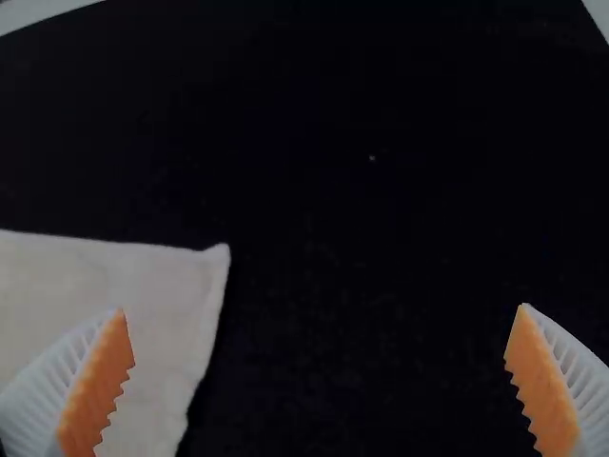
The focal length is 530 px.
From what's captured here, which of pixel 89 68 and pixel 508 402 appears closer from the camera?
pixel 508 402

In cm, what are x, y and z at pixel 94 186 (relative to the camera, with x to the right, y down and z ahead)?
(-18.4, -4.4, 41.1)

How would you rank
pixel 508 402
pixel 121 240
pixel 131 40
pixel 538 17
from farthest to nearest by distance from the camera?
pixel 131 40 → pixel 538 17 → pixel 121 240 → pixel 508 402

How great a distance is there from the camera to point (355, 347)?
0.295m

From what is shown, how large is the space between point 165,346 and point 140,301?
41 mm

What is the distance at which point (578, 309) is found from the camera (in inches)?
10.98

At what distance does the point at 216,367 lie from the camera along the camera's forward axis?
0.301m

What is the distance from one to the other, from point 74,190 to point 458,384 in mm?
343

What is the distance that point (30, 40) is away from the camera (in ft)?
2.137

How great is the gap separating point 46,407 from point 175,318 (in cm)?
23.7

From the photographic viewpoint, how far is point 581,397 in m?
0.090

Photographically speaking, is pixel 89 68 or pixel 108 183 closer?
pixel 108 183

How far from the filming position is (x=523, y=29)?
17.61 inches

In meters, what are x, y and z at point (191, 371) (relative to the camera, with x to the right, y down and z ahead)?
(-0.071, 0.079, 0.296)

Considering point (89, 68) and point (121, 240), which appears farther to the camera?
point (89, 68)

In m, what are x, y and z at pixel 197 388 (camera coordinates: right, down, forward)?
(-0.067, 0.089, 0.294)

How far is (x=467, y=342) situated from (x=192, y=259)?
0.184 metres

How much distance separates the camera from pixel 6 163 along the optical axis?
46.6cm

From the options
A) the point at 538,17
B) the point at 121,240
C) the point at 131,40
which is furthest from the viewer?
the point at 131,40

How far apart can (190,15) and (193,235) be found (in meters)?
0.333

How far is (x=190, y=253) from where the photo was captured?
0.349 meters

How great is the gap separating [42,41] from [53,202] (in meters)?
0.387

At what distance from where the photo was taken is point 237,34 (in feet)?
1.664
